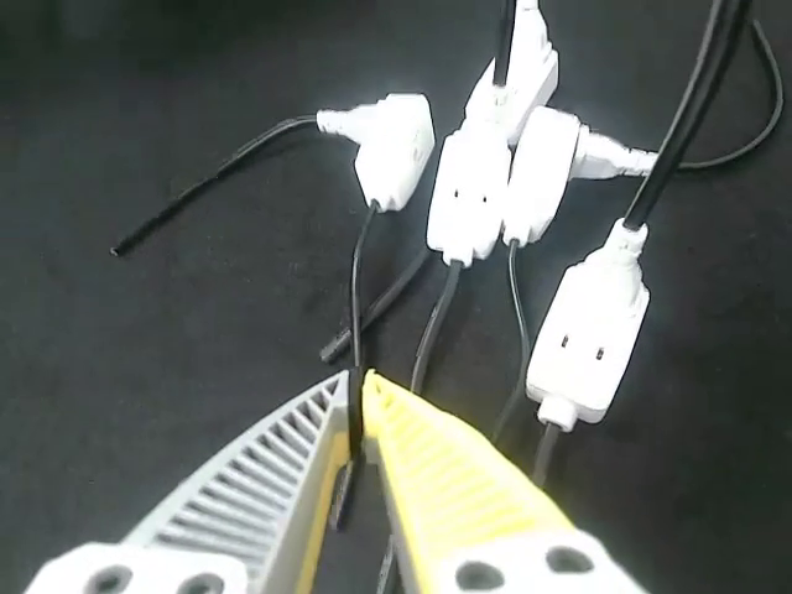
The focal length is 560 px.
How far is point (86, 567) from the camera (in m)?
0.071
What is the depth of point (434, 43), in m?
0.316
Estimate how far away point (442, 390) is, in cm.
20.9
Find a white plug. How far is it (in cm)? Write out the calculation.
Location: (598, 309)
Edge pixels: (555, 423), (627, 229)
Span in the image = √((627 - 555)² + (423 - 229)²) = 207 px
Real span ≈ 6.6 cm
Depth = focal length × real span / span in the image = 560 × 6.6 / 207 = 17.9 cm
